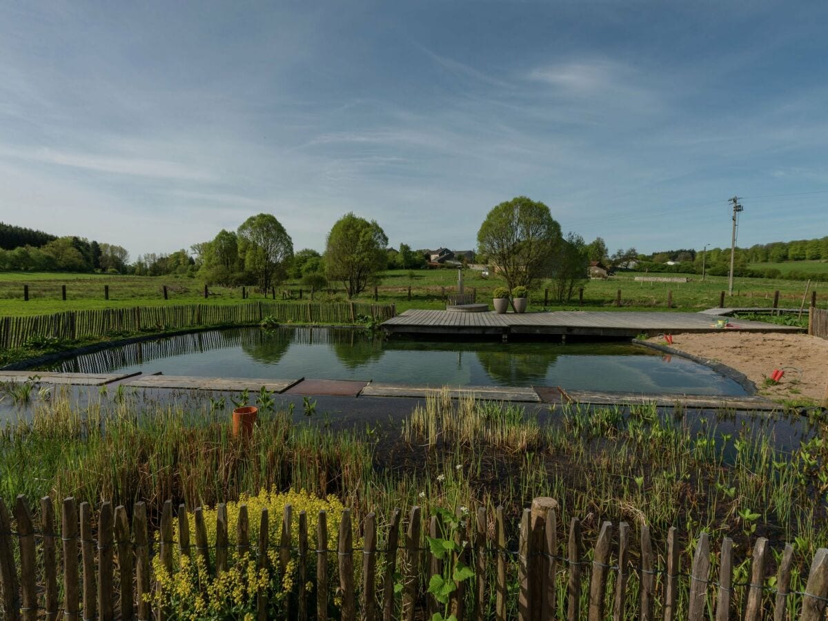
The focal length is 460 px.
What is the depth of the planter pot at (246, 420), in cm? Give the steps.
Edges: (244, 406), (244, 437)
Actual size: about 29.2 cm
Size in the image = 437 - 406 = 31 px
Depth = focal length * actual size / size in the image = 460 * 29.2 / 31 = 433.3 cm
